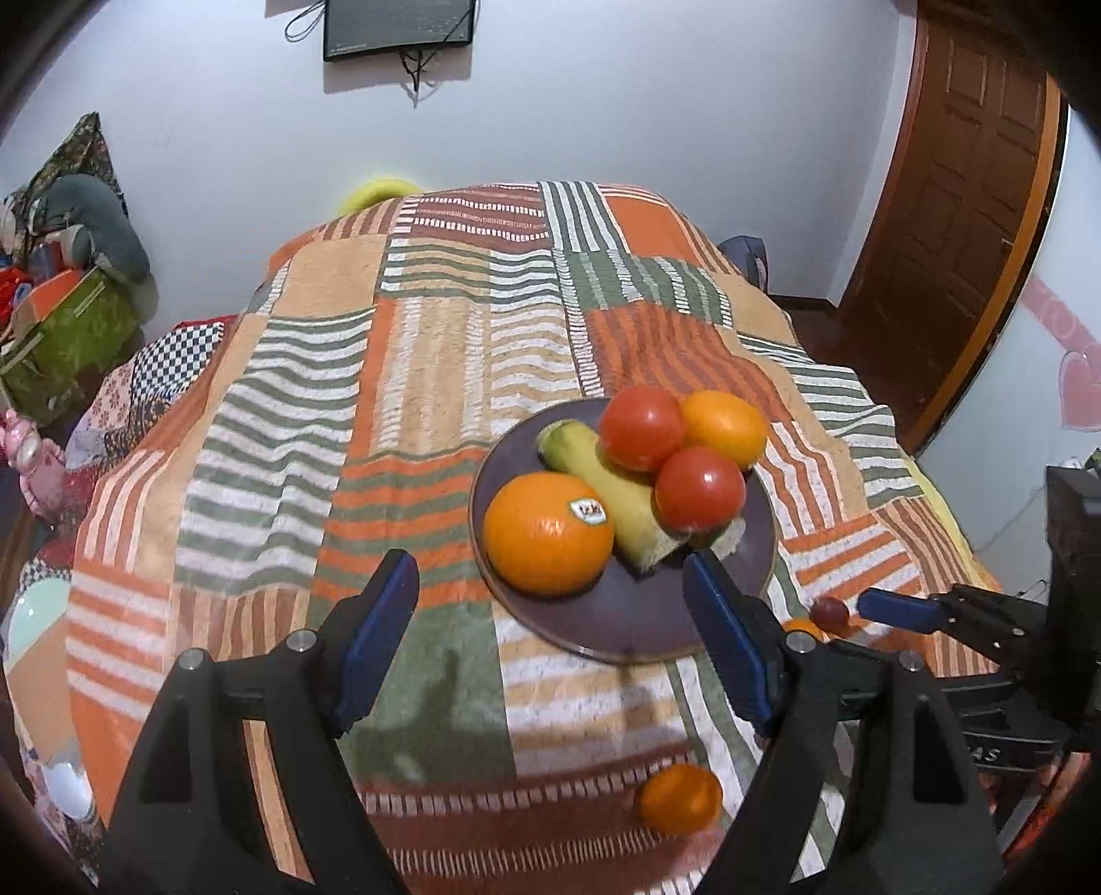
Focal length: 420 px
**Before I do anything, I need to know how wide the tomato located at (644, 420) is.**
Just about 4.5 centimeters.

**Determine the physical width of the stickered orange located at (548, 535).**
Around 6.2 centimeters, I'd say.

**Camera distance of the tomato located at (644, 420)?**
21.8 centimeters from the camera.

